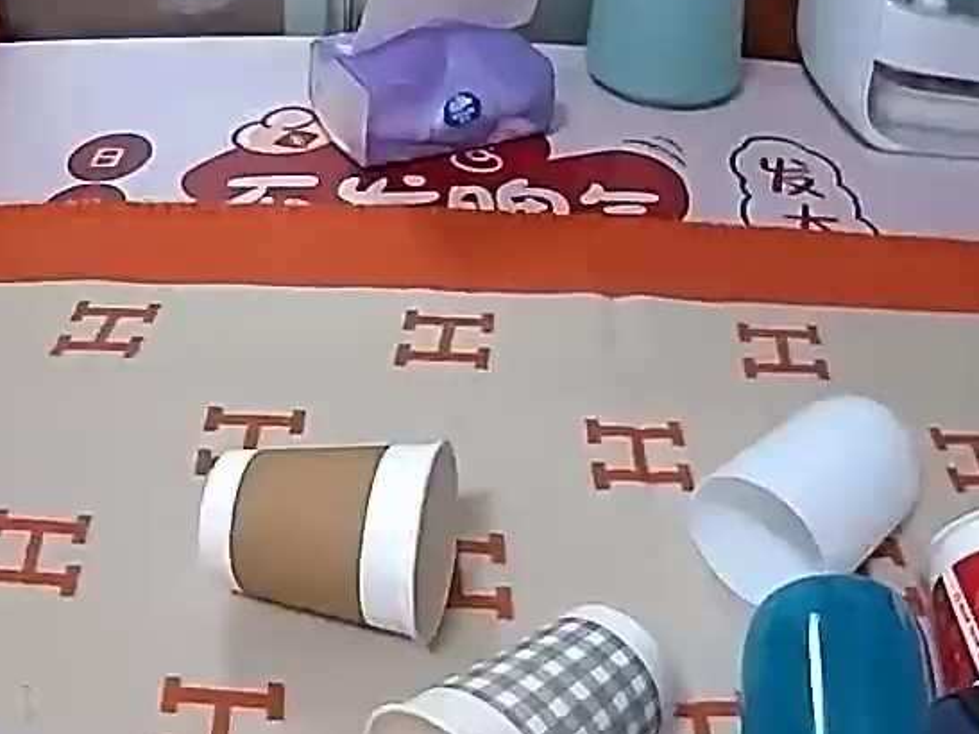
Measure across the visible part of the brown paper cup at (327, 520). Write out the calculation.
True size ~ 6.0 cm
Edge pixels: (322, 614), (331, 448)
Size in pixels = sqrt((331 - 322)**2 + (614 - 448)**2) = 166 px
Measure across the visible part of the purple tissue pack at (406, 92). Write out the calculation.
True size ~ 15.8 cm
Edge pixels: (312, 107), (553, 70)
Size in pixels = sqrt((553 - 312)**2 + (107 - 70)**2) = 244 px
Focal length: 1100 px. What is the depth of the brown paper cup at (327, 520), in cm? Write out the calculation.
Distance = focal length * true size / size in pixels = 1100 * 6.0 / 166 = 39.8 cm
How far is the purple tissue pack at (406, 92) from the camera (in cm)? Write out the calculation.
Distance = focal length * true size / size in pixels = 1100 * 15.8 / 244 = 71.2 cm
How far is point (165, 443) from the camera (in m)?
0.488
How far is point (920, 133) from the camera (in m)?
0.722
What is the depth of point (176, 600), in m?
0.420
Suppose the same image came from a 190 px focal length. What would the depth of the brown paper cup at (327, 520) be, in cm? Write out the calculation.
Distance = focal length * true size / size in pixels = 190 * 6.0 / 166 = 6.9 cm
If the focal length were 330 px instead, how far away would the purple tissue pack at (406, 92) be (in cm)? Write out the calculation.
Distance = focal length * true size / size in pixels = 330 * 15.8 / 244 = 21.4 cm
